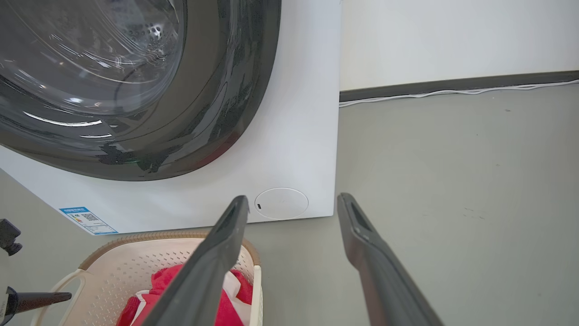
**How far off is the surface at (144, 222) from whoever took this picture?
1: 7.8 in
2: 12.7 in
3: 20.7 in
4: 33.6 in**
3

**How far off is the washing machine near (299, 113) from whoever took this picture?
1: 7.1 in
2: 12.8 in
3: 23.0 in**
2

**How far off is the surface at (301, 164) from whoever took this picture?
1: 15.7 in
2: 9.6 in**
1

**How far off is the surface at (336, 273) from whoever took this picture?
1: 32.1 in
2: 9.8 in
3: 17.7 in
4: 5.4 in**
3

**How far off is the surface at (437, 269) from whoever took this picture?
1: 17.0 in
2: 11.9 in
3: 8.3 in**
1

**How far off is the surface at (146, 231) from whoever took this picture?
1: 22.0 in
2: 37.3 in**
1

